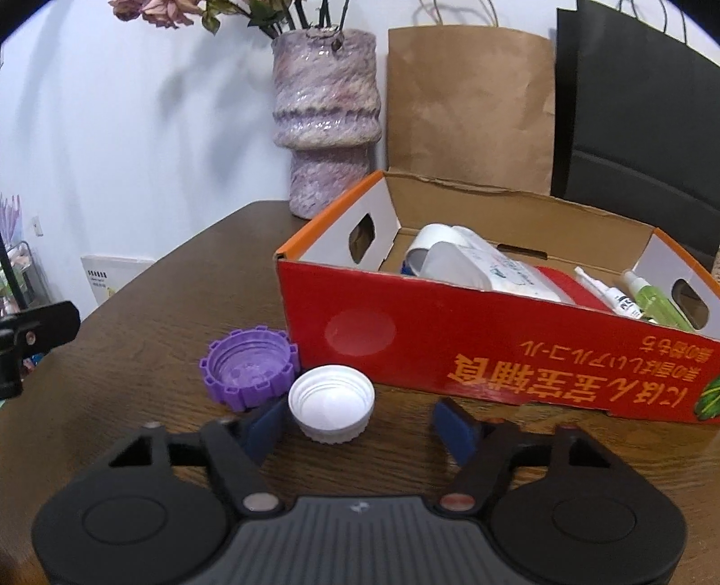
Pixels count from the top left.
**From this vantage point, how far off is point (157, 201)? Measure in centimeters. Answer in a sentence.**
From where the picture was taken, point (157, 201) is about 60.1 cm away.

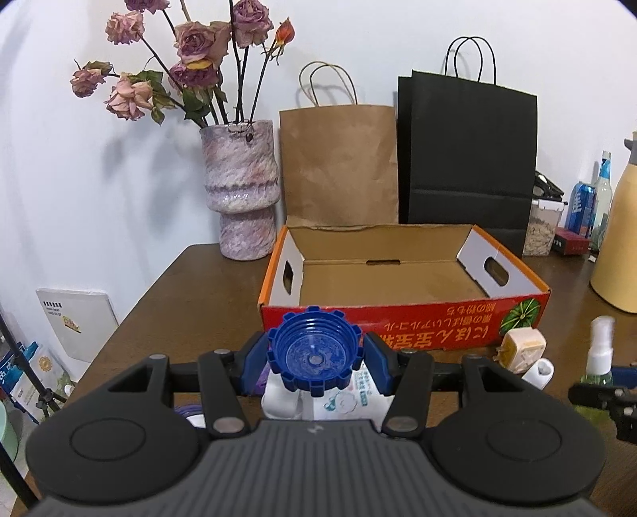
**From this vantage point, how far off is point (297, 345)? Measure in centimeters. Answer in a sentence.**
From where the picture was taken, point (297, 345) is about 15.7 cm away.

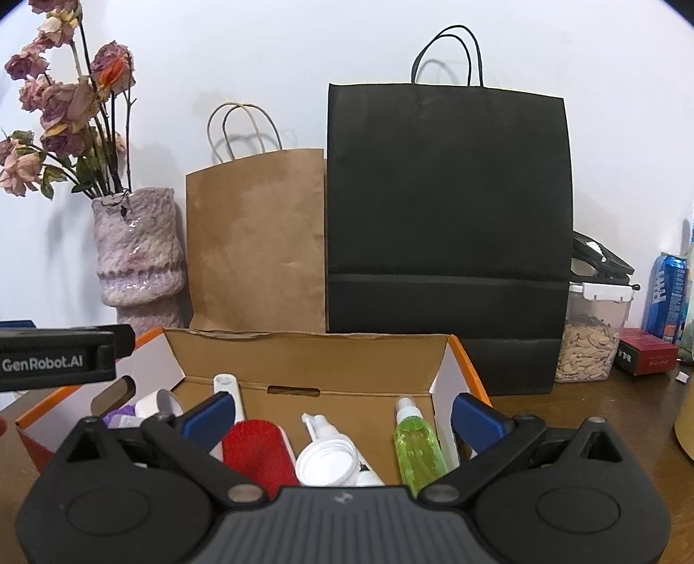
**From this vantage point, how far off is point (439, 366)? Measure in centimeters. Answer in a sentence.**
From where the picture was taken, point (439, 366) is about 32.4 cm away.

